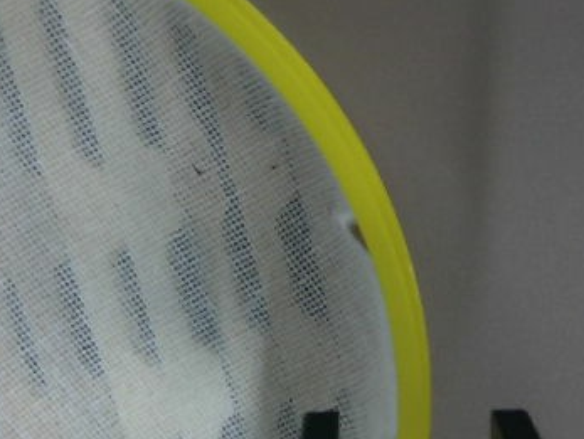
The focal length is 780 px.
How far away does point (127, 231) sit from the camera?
0.621 ft

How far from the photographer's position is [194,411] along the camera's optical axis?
0.196 m

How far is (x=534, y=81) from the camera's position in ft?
0.654

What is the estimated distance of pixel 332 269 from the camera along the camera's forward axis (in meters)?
0.186

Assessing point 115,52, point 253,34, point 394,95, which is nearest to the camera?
point 253,34

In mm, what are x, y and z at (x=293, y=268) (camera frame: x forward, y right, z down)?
(188, 1, 12)

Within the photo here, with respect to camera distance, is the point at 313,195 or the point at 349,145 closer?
the point at 349,145

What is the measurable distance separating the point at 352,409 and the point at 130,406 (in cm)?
5.4

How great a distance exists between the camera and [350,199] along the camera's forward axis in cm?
15.0

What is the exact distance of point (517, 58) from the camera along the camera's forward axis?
19.8 cm

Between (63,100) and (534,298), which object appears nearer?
(63,100)

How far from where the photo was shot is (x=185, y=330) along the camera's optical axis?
19.3 cm

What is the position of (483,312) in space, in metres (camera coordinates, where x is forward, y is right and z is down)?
(0.212, 0.053, 0.025)

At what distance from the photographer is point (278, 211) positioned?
0.185 metres

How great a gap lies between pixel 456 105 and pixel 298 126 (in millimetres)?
48

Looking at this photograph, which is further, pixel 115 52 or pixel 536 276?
pixel 536 276

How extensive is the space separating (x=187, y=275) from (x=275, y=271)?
21 mm

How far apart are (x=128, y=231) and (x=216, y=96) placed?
0.038 m

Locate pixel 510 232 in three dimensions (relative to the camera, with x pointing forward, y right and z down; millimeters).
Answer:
(207, 59, 4)

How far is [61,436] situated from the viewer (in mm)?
199

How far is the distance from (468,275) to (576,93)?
57 millimetres

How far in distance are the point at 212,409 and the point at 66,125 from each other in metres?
0.077

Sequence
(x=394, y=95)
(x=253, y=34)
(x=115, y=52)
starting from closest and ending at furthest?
1. (x=253, y=34)
2. (x=115, y=52)
3. (x=394, y=95)
